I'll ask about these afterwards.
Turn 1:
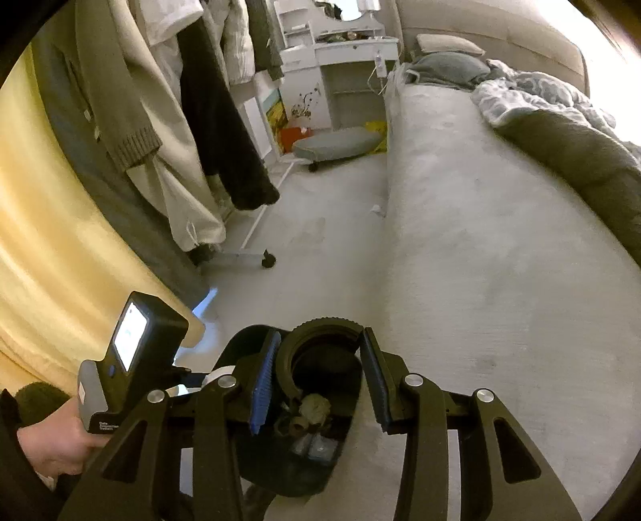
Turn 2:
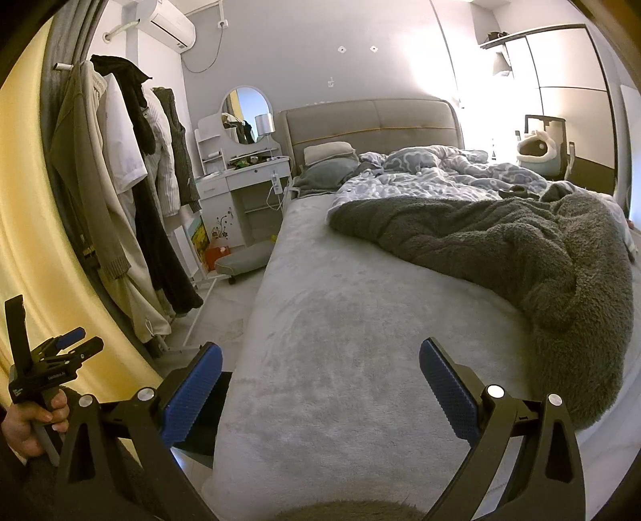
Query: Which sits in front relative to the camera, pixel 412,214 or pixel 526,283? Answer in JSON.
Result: {"value": "pixel 526,283"}
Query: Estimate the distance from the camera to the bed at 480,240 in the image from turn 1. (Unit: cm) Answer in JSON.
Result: {"value_cm": 19}
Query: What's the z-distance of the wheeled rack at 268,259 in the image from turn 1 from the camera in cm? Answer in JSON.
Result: {"value_cm": 80}
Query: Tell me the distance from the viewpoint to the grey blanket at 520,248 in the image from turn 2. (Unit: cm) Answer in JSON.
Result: {"value_cm": 26}
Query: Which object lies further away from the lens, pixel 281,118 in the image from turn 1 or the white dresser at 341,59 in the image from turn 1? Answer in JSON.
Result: {"value": "pixel 281,118 in the image from turn 1"}
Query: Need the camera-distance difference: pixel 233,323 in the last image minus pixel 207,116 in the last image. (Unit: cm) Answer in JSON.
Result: {"value_cm": -48}
